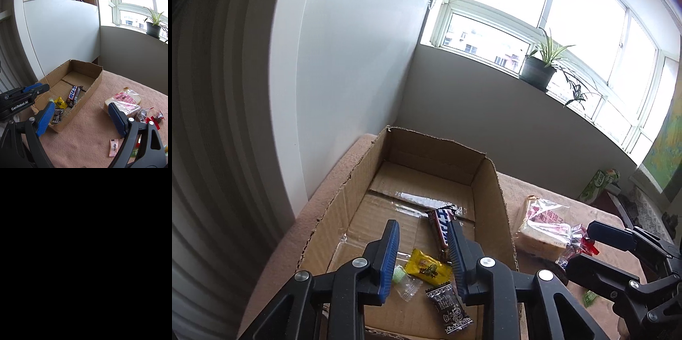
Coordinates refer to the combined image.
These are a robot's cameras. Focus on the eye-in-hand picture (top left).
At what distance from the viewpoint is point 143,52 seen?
19.96 inches

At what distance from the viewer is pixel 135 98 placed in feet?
0.637

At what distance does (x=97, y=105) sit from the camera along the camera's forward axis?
247 mm

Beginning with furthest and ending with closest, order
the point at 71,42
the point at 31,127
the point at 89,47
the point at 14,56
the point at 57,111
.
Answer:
1. the point at 89,47
2. the point at 71,42
3. the point at 14,56
4. the point at 57,111
5. the point at 31,127

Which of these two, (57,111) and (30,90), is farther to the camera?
(57,111)

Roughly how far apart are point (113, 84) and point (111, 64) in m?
0.552

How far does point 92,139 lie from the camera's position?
169mm

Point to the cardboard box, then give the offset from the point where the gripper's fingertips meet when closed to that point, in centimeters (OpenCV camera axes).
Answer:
[90,89], offset (2.4, -1.7, 9.9)

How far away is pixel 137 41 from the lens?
48.4 cm

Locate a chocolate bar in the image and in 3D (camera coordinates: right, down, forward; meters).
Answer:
(73, 95), at (-0.033, 0.037, 0.254)

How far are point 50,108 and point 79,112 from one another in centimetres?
15.1

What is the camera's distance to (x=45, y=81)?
28.0cm

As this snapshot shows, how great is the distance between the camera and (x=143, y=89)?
0.268 m

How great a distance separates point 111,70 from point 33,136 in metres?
0.880

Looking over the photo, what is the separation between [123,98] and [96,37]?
61.6cm

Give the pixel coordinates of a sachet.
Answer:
[113, 147]

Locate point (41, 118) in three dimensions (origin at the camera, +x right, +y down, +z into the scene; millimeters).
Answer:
(-45, 38, 72)

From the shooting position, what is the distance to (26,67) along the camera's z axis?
0.335m

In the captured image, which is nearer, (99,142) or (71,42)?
(99,142)

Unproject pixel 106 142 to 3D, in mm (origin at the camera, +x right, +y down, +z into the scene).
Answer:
(60, 151, 159)

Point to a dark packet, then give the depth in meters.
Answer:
(57,115), 0.211 meters

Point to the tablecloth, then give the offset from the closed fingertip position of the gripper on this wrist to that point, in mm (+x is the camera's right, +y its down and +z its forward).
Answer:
(93, 129), offset (31, 91, 60)

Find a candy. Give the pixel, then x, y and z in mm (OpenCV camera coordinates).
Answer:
(60, 102), at (-74, 60, 240)
